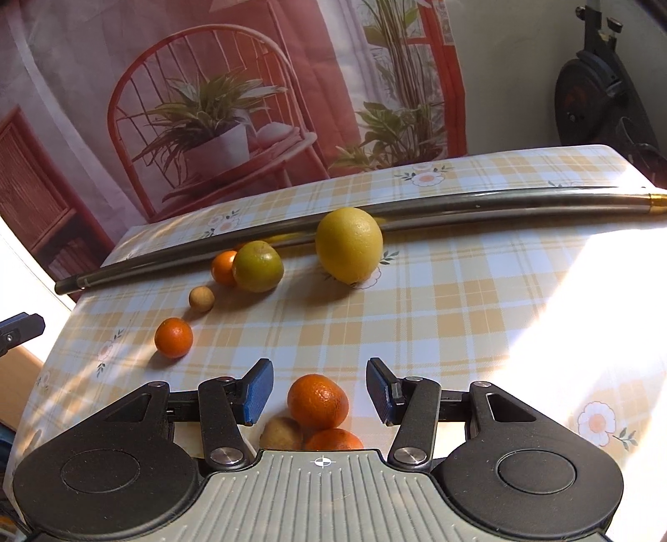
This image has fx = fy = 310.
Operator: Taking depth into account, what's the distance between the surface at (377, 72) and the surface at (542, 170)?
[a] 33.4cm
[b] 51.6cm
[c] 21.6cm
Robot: [b]
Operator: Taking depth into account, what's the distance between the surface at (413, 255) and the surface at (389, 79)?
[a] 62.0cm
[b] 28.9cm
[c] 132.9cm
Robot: [a]
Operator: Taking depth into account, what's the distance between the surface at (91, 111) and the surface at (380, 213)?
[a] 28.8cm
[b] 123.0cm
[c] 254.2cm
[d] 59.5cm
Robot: [d]
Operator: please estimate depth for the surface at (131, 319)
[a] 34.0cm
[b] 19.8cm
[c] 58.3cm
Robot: [a]
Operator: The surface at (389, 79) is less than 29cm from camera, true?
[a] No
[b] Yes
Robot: [a]
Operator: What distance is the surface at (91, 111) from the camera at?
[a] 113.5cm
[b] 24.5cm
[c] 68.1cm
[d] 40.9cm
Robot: [d]
